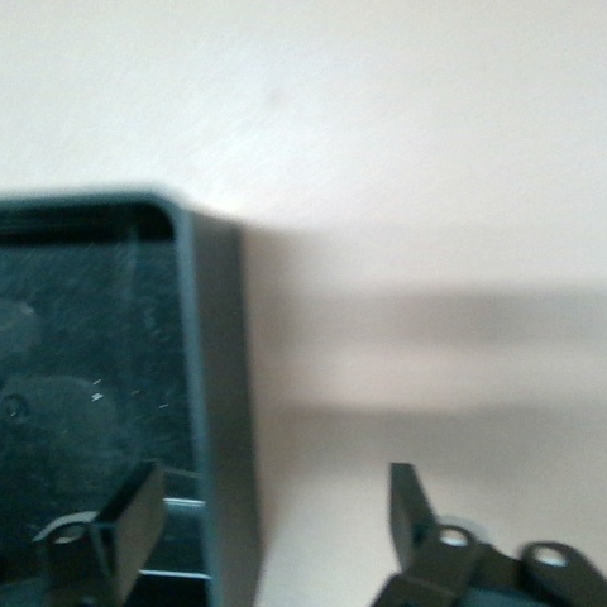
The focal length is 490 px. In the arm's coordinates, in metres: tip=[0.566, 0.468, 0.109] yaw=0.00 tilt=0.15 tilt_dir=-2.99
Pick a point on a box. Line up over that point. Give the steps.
Box: pixel (215, 380)
Going straight down, the gripper lands at: (320, 384)
Error right in the picture ≈ -0.031 m
Error up in the picture ≈ 0.026 m
Picture right, in the arm's axes = (cos(yaw), sin(yaw)) = (cos(0.00), sin(0.00)) = (1.000, 0.000)
Picture up, in the arm's axes = (-sin(yaw), cos(yaw)) = (0.000, 1.000)
Move = error right × picture right + error up × picture up = -0.031 × (1.000, 0.000) + 0.026 × (0.000, 1.000) = (-0.031, 0.026) m
New position = tip + move = (0.566, 0.468) + (-0.031, 0.026) = (0.535, 0.494) m
Distance to move = √((-0.031)² + 0.026²) = 0.040 m
Lined up before the move (within 0.02 m)? 0.040 ≥ 0.02, so no
